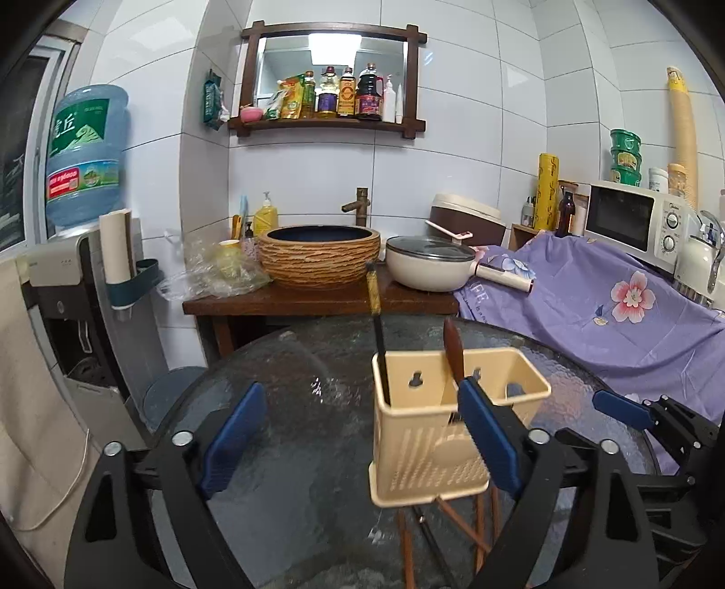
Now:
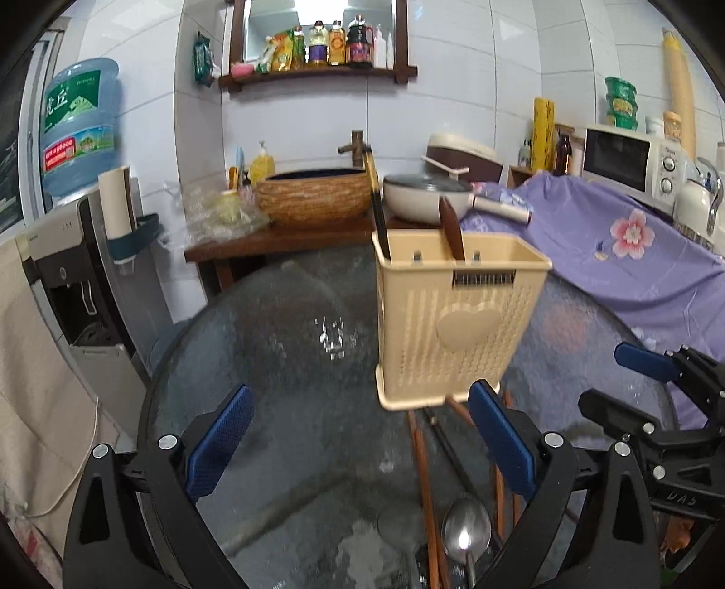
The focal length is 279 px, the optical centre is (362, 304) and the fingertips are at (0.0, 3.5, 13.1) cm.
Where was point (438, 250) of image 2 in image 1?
[439, 370]
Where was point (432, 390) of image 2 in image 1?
[422, 492]
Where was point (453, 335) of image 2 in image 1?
[446, 456]
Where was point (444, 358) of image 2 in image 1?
[435, 471]
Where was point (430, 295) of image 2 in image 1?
[426, 431]
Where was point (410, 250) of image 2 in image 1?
[410, 371]
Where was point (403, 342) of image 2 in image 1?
[397, 462]
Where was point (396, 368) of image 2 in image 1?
[389, 478]
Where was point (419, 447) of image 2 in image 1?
[407, 545]
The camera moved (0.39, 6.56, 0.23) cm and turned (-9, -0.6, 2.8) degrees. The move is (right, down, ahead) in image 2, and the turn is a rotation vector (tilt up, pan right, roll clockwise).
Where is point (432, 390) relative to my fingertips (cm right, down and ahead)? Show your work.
In image 1: (422, 492)
Lens distortion: too large to triangulate
Depth ~ 25.4 cm
Right of the camera ~ 6.8 cm
Down from the camera ~ 8.3 cm
From the fingertips = (right, down, depth) - fingertips = (6.8, 8.3, 25.4) - (0.0, 3.5, 13.1) = (6.8, 4.8, 12.3) cm
Between the fingers? no
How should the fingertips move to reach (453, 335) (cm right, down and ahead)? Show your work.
In image 1: (446, 456)
Lens distortion: too large to triangulate
Depth ~ 21.2 cm
Right of the camera ~ 7.3 cm
Down from the camera ~ 2.4 cm
From the fingertips = (right, down, depth) - fingertips = (7.3, 2.4, 21.2) - (0.0, 3.5, 13.1) = (7.3, -1.1, 8.1) cm
Between the fingers? no
